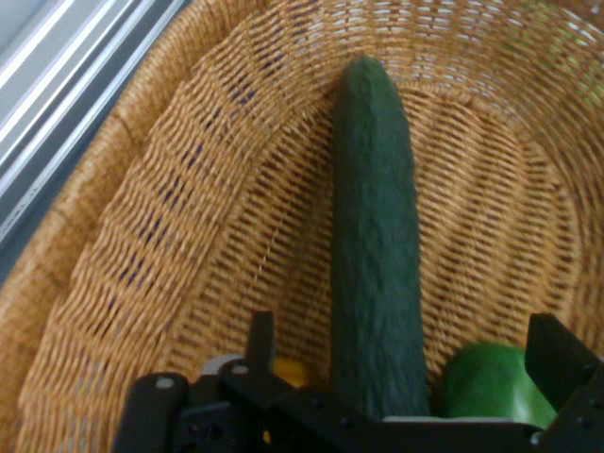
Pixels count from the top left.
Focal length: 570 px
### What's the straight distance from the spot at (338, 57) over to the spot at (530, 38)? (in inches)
4 inches

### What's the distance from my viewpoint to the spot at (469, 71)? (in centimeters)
30 centimeters

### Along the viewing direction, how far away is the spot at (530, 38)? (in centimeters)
29 centimeters

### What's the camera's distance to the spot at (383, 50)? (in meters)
0.30 meters

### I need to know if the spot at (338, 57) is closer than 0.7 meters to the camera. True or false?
True

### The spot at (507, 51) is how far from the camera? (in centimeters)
29 centimeters

